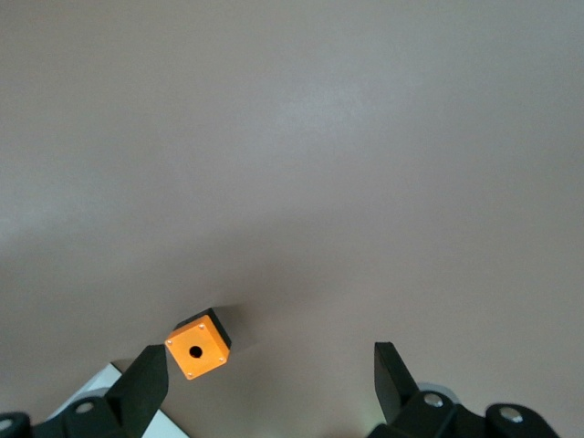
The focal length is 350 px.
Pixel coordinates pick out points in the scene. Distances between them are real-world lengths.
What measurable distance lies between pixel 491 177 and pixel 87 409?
24.93 inches

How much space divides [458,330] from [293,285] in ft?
1.01

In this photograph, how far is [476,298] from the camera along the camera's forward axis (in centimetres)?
62.0

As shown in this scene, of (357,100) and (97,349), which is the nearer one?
(357,100)

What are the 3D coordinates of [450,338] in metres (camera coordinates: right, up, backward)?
(0.281, -0.212, -0.631)

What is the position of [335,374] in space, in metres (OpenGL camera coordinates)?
(0.075, -0.281, -0.640)

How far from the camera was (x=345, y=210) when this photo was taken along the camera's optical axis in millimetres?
591

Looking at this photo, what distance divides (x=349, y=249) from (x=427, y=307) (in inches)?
7.00

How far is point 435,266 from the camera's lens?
1.998 feet

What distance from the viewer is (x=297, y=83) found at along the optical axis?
55.6 centimetres

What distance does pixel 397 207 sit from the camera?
0.59 meters

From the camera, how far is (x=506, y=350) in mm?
637

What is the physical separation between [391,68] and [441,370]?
533 millimetres

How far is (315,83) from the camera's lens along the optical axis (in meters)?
0.56

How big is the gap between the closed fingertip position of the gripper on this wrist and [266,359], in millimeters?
508

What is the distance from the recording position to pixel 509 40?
0.55 metres

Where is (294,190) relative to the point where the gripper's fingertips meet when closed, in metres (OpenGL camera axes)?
(0.011, 0.110, -0.420)

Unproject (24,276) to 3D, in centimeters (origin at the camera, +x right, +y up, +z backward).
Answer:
(-46.3, -9.5, -60.0)

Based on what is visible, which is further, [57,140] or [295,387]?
[295,387]

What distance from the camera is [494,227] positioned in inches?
23.58

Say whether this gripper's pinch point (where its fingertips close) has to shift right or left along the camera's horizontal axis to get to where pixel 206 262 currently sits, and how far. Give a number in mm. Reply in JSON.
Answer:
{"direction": "left", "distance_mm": 138}

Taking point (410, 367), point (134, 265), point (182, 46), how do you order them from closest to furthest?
point (182, 46) < point (134, 265) < point (410, 367)

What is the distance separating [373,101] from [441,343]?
440 mm

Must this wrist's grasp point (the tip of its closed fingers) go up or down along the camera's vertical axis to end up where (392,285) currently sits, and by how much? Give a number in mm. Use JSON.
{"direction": "down", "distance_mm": 53}

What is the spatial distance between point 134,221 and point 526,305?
2.285 feet

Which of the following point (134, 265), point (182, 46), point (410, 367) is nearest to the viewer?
point (182, 46)

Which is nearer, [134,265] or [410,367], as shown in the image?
[134,265]
